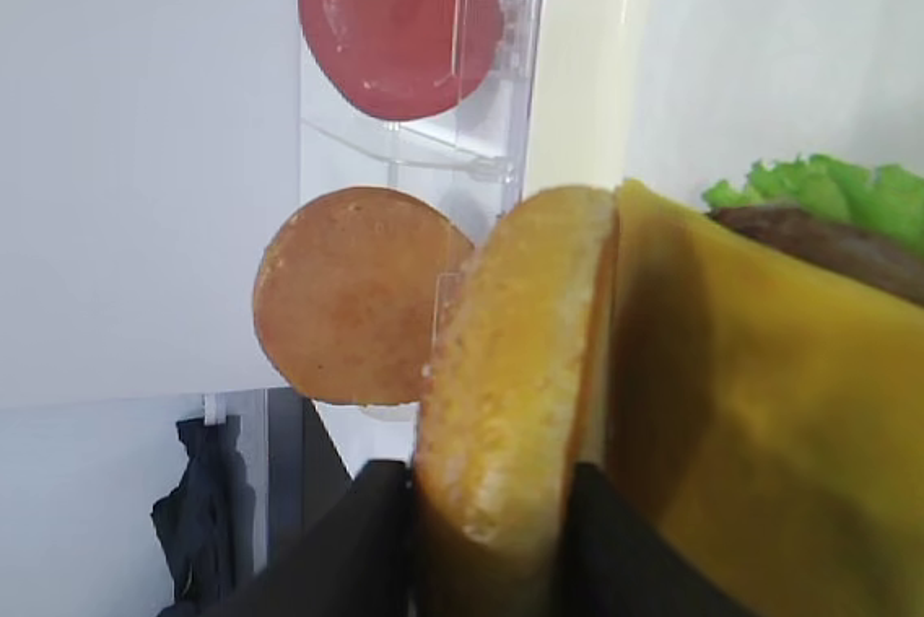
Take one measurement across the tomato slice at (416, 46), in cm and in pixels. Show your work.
Actual size ≈ 7.4 cm
Edge pixels: (308, 46), (496, 46)
Size in pixels = 496 − 308 = 188 px
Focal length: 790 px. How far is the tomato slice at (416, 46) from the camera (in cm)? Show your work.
Distance from the camera = focal length × actual size ÷ size in pixels = 790 × 7.4 ÷ 188 = 31.1 cm
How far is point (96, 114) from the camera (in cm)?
66.9
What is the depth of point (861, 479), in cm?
11.7
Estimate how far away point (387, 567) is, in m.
0.10
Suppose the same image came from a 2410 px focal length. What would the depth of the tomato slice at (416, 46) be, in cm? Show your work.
Distance from the camera = focal length × actual size ÷ size in pixels = 2410 × 7.4 ÷ 188 = 94.9 cm
